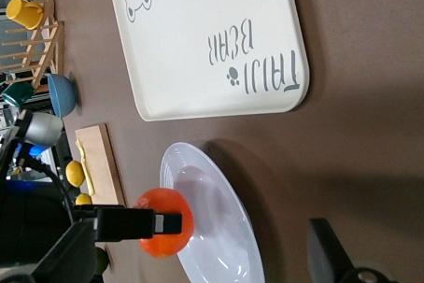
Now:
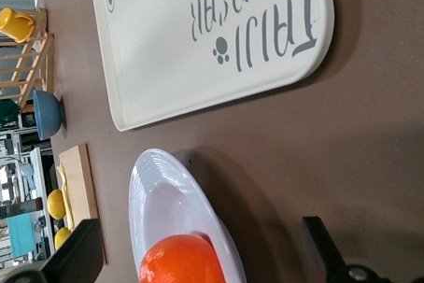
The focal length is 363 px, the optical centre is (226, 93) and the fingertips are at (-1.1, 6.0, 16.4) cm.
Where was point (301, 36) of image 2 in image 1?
[289, 80]
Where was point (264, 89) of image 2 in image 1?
[266, 112]
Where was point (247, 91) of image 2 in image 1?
[253, 110]
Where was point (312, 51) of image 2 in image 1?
[297, 92]
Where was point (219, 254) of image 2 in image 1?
[236, 216]
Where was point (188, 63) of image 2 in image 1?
[206, 80]
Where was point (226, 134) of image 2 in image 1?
[237, 134]
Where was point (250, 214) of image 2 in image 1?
[255, 187]
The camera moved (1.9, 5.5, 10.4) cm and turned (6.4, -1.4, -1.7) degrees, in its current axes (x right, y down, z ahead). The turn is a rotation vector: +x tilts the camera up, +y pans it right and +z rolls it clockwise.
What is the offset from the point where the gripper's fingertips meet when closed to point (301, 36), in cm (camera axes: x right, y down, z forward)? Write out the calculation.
Match in image 1: (289, 80)
Lens distortion: small
With the camera's turn undone = (289, 80) rotated by (-6.4, 1.4, 1.7) degrees = (298, 123)
Parallax in y = 123 - 36 = 87 px
Pixels from centre = 123 - 93 = 30 px
Depth = (focal length × move down - pixels from centre × move ahead) / parallax = (363 × 5.5 - 30 × 10.4) / 87 = (1996.5 - 312) / 87 = 1684.5 / 87 = 19.4 cm
Right of the camera = (x - centre x) × depth / focal length = (301 - 226) × 19.4 / 363 = 4.0 cm
Down from the camera = (y - centre y) × depth / focal length = (36 - 93) × 19.4 / 363 = -3.0 cm
From the fingertips = (right, down, depth) - fingertips = (4.0, -3.0, 19.4) - (-1.1, 6.0, 16.4) = (5.1, -9.0, 3.0) cm
Between the fingers? no
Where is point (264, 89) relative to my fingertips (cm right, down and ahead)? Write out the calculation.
Match in image 1: (266, 112)
Lens distortion: small
With the camera's turn undone = (266, 112) rotated by (-6.4, 1.4, 1.7) degrees = (274, 155)
Parallax in y = 155 - 89 = 66 px
Pixels from centre = 155 - 93 = 62 px
Depth = (focal length × move down - pixels from centre × move ahead) / parallax = (363 × 5.5 - 62 × 10.4) / 66 = (1996.5 - 644.8) / 66 = 1351.7 / 66 = 20.5 cm
Right of the camera = (x - centre x) × depth / focal length = (264 - 226) × 20.5 / 363 = 2.1 cm
Down from the camera = (y - centre y) × depth / focal length = (89 - 93) × 20.5 / 363 = -0.2 cm
From the fingertips = (right, down, depth) - fingertips = (2.1, -0.2, 20.5) - (-1.1, 6.0, 16.4) = (3.2, -6.2, 4.1) cm
Between the fingers? no
